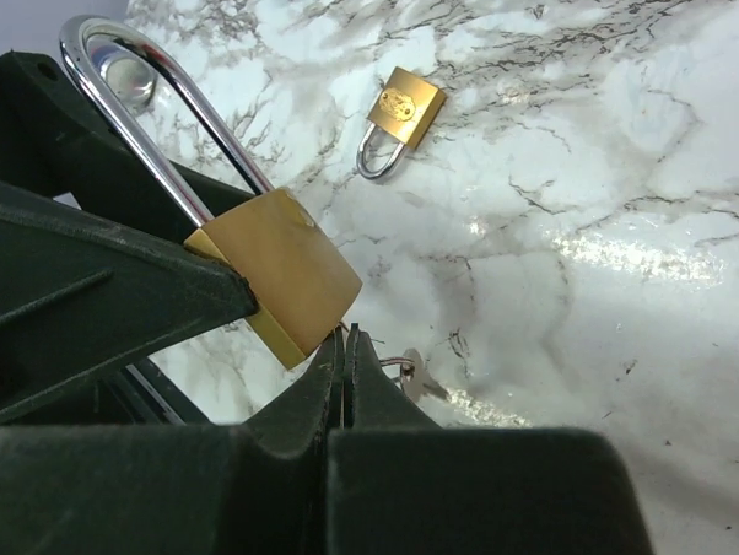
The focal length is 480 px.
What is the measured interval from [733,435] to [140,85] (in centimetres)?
56.0

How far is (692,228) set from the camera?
0.160m

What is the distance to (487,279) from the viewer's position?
0.210m

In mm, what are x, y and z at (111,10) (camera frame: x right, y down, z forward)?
(-344, -356, 637)

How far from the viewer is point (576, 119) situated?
7.60 inches

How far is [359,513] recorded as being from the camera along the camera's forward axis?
0.099 feet

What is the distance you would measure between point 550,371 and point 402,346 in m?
0.074

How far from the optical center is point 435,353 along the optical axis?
0.728ft

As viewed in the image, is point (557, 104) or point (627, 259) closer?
point (627, 259)

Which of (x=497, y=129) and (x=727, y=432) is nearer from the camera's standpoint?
(x=727, y=432)

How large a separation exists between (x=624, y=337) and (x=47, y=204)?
182 millimetres

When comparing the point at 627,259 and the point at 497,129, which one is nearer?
the point at 627,259

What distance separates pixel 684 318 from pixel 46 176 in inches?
9.11

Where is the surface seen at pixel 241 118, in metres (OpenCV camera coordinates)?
(-0.100, -0.124, 0.377)

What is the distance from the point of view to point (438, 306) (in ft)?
0.737

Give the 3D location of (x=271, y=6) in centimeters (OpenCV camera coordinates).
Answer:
(-7.5, -20.9, 37.1)

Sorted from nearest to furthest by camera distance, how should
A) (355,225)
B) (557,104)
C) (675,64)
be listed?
(675,64) → (557,104) → (355,225)

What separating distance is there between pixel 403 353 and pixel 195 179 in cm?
12.3

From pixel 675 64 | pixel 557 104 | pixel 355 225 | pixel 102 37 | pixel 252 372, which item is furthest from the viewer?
pixel 252 372

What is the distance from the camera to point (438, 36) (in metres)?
0.249

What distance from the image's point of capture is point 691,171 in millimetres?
162

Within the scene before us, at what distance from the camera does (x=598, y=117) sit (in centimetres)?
18.7

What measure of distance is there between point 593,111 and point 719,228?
0.065 metres
